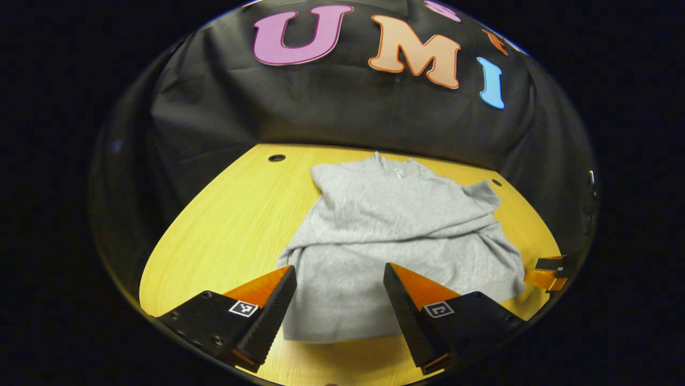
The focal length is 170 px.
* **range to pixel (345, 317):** 5.7in
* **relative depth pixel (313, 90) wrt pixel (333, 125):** -3.2in
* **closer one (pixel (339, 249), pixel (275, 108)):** Pixel (339, 249)
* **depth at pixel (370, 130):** 20.0in
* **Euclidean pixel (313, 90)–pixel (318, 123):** 4.8in
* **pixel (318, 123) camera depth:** 19.5in
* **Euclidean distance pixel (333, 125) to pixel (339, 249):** 17.3in
